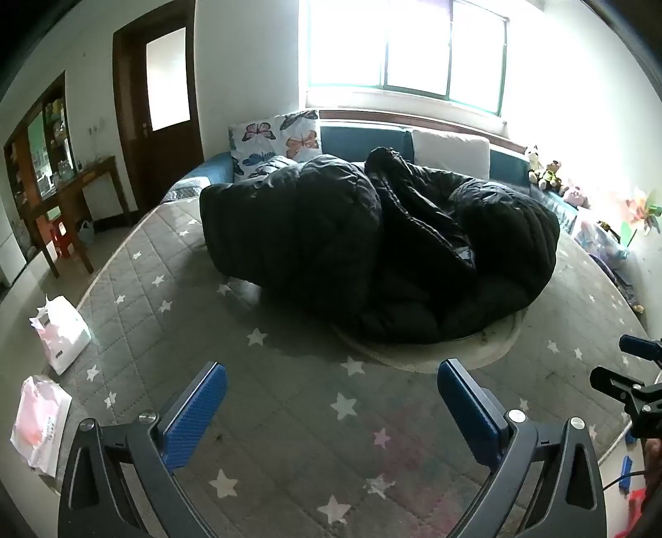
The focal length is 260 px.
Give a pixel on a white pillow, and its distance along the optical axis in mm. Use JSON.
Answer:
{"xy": [451, 153], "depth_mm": 1495}

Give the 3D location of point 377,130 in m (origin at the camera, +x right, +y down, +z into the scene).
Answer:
(0.308, -1.068, 1.501)

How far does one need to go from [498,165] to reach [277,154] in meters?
1.719

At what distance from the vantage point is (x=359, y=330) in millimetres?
259

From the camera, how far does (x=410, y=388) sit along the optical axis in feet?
0.796

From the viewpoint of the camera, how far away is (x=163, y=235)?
466mm

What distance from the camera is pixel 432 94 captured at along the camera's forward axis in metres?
1.947

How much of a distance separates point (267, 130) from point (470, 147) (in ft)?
4.676

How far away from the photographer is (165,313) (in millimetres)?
311

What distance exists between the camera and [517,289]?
0.278 metres

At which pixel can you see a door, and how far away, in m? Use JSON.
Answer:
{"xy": [161, 104], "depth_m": 1.422}

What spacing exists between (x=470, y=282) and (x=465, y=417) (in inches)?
9.51

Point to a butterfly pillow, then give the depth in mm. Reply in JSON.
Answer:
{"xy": [277, 137], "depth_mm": 1417}

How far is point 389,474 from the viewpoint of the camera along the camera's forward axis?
0.177 metres

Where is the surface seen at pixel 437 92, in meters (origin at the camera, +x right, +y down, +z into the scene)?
(1.106, -2.050, 1.936)

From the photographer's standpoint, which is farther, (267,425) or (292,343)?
(292,343)

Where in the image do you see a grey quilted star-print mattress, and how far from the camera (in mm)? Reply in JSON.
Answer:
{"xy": [290, 414], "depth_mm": 223}

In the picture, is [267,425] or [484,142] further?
[484,142]

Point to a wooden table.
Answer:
(72, 190)

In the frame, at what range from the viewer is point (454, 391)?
0.090 m

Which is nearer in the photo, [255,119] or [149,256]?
[149,256]

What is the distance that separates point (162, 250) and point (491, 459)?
1.810ft

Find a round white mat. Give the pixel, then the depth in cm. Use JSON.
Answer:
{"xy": [435, 356], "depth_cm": 27.1}
